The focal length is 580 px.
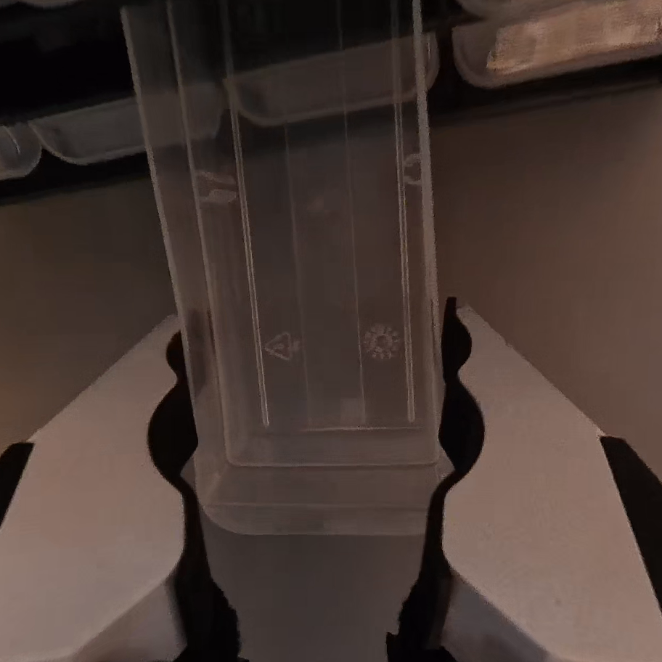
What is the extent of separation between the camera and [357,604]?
234 mm

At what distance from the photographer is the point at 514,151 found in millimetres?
199

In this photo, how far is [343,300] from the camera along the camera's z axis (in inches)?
6.22

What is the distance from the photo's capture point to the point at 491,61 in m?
0.15

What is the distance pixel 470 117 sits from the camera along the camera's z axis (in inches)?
7.85

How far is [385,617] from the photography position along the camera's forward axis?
0.760 feet

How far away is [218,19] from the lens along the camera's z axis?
142 mm
